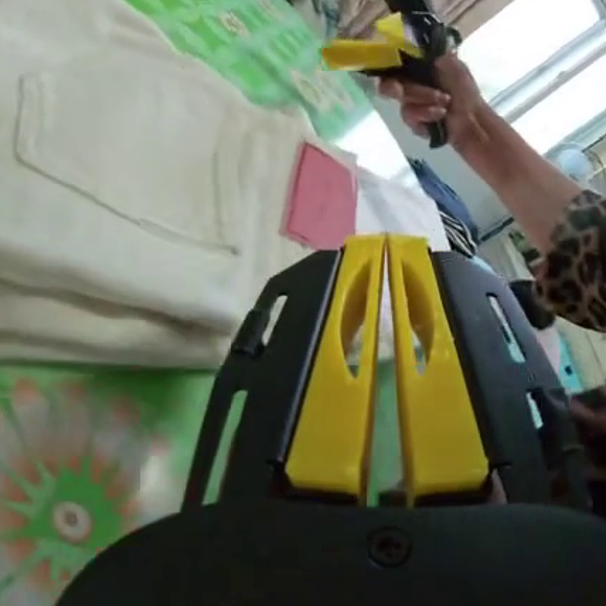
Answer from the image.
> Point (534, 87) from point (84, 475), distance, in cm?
353.4 cm.
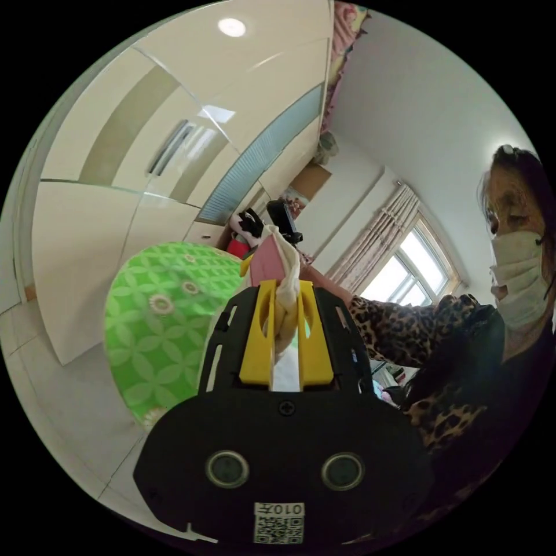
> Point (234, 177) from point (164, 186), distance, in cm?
63.9 cm.
